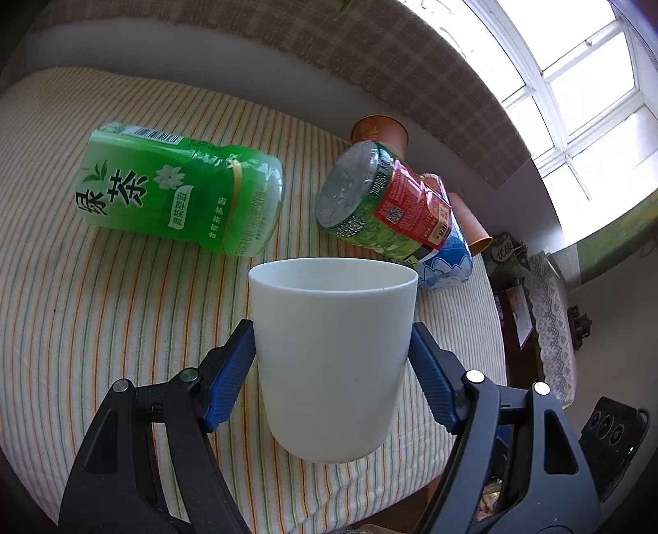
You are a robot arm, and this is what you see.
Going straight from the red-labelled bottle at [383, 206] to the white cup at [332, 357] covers 12 cm.
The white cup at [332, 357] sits 8 cm from the camera.
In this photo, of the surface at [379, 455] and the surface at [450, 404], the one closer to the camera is the surface at [450, 404].
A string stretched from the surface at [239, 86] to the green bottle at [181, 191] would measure 24 cm.
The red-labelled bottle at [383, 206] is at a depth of 17 cm.
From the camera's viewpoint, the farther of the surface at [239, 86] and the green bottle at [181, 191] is the surface at [239, 86].
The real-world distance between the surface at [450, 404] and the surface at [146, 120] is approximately 28 cm.
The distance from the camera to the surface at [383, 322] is 8 cm.
